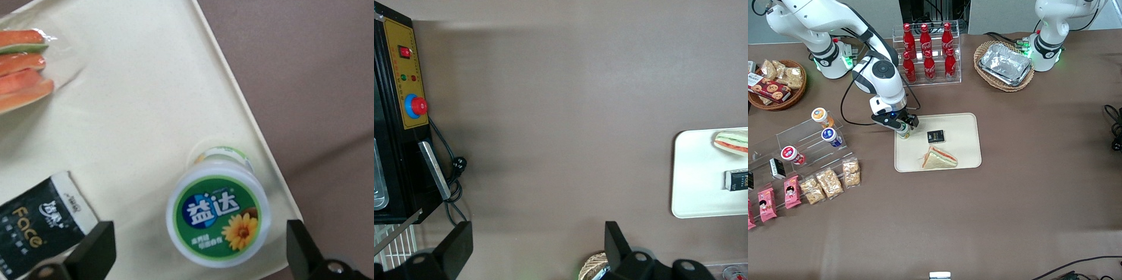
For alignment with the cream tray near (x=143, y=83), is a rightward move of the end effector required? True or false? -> false
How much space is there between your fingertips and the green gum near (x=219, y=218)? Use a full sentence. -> Distance from the claw tips to the green gum near (x=219, y=218) is estimated at 0.4 inches.
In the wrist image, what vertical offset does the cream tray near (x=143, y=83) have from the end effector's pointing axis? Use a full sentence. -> The gripper's vertical error to the cream tray near (x=143, y=83), expressed in its own frame, is 2.9 inches up.
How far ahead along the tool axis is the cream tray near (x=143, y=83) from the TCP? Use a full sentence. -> The approach depth from the fingertips to the cream tray near (x=143, y=83) is about 3.3 inches.
